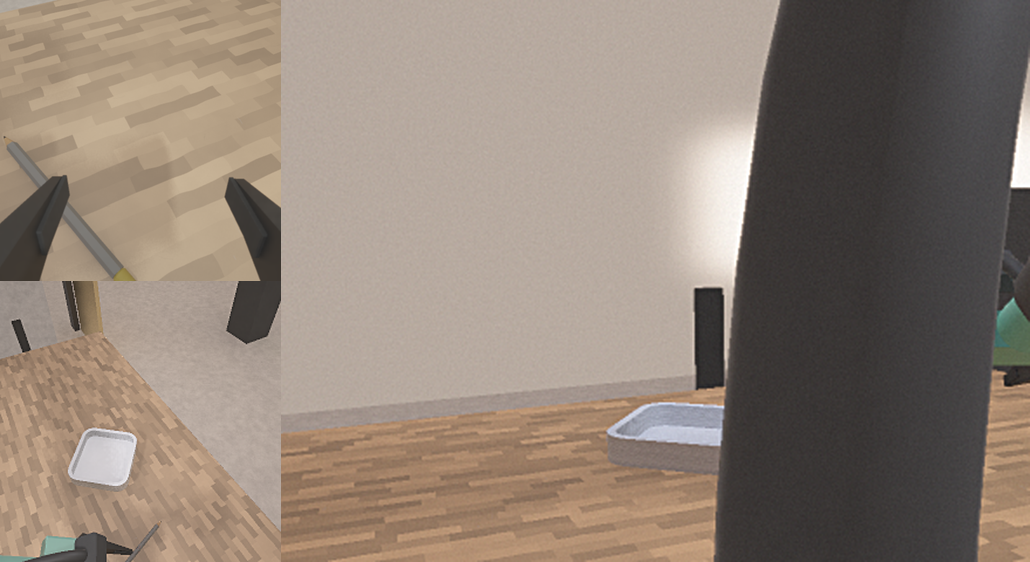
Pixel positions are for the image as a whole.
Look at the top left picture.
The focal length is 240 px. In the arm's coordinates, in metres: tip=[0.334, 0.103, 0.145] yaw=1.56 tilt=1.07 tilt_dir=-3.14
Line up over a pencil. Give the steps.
Pencil: at (79, 226)
Where the gripper would land if lowered straight down: (145, 220)
Error right in the image ≈ -0.038 m
Error up in the image ≈ -0.006 m
Image right, in the arm's axes = (cos(yaw), sin(yaw)) = (cos(1.56), sin(1.56)) = (0.011, 1.000)
Image up, in the arm's axes = (-sin(yaw), cos(yaw)) = (-1.000, 0.011)
Move = error right * image right + error up * image up = -0.038 * (0.011, 1.000) + (-0.006) * (-1.000, 0.011) = (0.006, -0.038) m
Goal = tip + move = (0.334, 0.103) + (0.006, -0.038) = (0.340, 0.065) m
Distance to move = sqrt(0.006^2 + (-0.038)^2) = 0.038 m
Lined up before moving (within 0.02 m)? 0.038 >= 0.02, so no
